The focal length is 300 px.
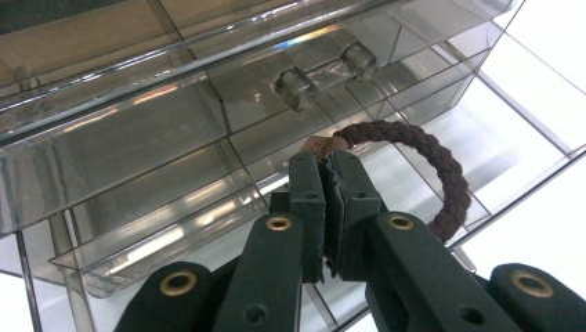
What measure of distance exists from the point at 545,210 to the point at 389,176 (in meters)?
0.089

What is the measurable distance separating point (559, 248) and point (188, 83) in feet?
0.652

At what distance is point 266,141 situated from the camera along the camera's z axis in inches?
7.46

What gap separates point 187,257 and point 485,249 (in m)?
0.158

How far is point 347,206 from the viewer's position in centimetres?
7.7

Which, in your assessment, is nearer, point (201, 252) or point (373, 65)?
point (373, 65)

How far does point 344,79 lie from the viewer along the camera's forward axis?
0.336 ft

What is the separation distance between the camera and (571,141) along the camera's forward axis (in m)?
0.194

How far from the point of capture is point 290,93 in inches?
3.73

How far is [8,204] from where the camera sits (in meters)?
0.077

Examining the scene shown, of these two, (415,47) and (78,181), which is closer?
(78,181)

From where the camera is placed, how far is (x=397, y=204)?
17.1 centimetres

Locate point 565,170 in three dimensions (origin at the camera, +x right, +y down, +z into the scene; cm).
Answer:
(16.8, 0.3, 18.3)

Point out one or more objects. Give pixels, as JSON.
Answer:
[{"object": "dark brown braided hair tie", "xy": [422, 166]}]

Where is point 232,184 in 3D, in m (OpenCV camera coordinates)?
(-0.036, 0.011, 0.178)

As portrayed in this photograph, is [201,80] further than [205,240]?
No

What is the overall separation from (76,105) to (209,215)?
0.357 feet

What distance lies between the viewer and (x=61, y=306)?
14.3cm
